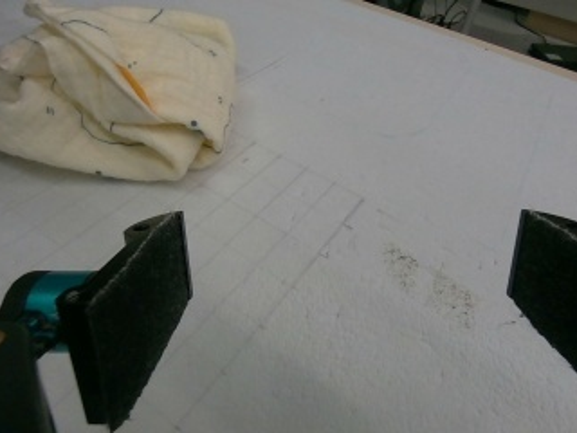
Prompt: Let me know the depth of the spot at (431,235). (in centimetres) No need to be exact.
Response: 21 centimetres

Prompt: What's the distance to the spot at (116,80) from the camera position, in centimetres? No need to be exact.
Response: 19 centimetres

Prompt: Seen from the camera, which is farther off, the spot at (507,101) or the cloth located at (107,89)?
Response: the spot at (507,101)

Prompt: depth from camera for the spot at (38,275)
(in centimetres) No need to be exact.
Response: 8 centimetres

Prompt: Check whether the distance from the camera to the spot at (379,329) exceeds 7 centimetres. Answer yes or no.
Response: yes

